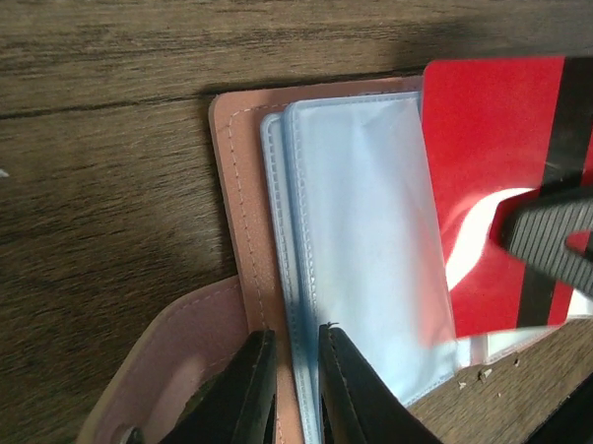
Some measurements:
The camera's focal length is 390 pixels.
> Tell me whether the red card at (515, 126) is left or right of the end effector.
right
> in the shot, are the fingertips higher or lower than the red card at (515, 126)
lower
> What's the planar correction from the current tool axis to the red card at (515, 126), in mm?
59 right, 49 up
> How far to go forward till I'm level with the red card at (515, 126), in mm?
33
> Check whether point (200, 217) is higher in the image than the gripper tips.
yes
